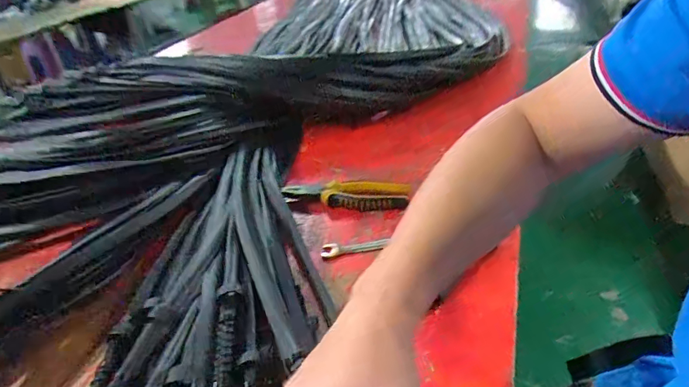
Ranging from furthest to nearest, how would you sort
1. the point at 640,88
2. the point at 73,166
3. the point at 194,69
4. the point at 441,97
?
the point at 441,97 > the point at 194,69 > the point at 73,166 > the point at 640,88

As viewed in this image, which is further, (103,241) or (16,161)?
(16,161)

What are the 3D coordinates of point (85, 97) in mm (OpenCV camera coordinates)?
(-662, -245, 1129)

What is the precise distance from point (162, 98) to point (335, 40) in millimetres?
634

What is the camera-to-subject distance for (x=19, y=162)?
777 millimetres

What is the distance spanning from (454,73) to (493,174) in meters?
0.697

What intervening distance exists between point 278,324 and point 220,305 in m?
0.063

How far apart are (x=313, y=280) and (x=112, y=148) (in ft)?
1.469

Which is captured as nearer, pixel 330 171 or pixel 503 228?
pixel 503 228

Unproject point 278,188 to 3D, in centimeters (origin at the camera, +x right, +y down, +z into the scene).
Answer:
(-10.3, -0.8, 69.6)

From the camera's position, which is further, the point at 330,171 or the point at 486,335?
the point at 330,171

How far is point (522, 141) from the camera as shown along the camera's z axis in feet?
1.276

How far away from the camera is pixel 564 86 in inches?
15.46

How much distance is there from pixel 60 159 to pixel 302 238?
1.536 ft

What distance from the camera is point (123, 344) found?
0.468 metres

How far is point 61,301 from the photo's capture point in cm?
53.0

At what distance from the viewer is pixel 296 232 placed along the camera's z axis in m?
0.626

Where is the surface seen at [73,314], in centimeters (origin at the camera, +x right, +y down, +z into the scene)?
(-32.2, 14.4, 52.5)

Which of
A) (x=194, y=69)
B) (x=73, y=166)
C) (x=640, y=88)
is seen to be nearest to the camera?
(x=640, y=88)

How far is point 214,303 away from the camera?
462 millimetres

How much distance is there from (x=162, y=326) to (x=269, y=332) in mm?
110

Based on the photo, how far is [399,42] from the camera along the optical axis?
57.45 inches

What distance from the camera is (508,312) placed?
0.490 m
